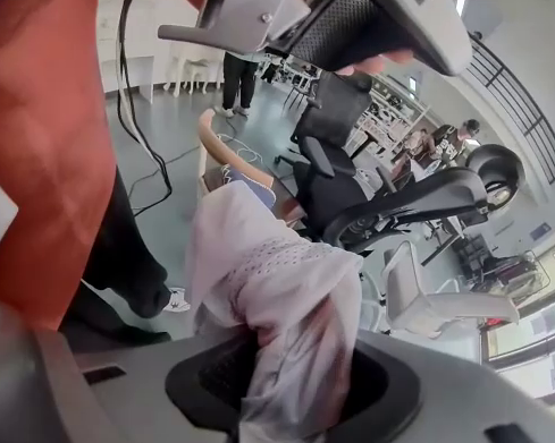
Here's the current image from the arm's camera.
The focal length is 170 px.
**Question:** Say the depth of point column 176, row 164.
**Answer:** around 1.35 metres

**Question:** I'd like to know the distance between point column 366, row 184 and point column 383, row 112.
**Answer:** around 2.45 metres

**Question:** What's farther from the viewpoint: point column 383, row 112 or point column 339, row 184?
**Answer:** point column 383, row 112

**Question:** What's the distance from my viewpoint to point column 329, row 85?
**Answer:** around 1.24 metres

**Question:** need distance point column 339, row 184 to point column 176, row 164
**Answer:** around 1.32 metres

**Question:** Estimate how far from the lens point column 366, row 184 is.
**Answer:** around 2.67 metres

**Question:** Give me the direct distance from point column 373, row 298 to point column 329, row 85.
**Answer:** around 1.81 metres

